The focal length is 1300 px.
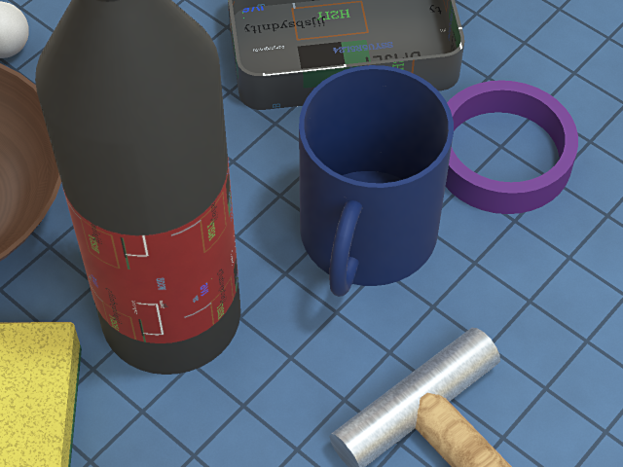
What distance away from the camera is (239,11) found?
3.104 ft

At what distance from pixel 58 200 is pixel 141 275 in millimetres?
189

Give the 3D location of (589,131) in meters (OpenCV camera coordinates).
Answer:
(0.189, -0.069, 0.890)

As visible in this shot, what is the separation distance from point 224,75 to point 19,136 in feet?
0.496

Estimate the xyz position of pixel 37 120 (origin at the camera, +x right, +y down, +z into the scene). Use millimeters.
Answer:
(-180, -75, 851)

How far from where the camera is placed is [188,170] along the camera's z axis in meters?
0.628

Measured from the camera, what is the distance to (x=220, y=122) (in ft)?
2.088

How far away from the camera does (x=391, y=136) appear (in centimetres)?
83.1

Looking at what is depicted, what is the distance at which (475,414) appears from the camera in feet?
2.540

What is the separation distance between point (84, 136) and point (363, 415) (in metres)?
0.252

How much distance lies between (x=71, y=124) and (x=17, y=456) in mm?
225

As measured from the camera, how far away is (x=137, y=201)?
63.3 centimetres

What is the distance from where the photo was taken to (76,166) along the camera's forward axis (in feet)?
2.041

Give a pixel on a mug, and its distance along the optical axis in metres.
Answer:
[372,146], 0.843 metres

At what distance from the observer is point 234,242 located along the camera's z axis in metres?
0.739

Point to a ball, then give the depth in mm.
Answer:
[0,29], 894 mm
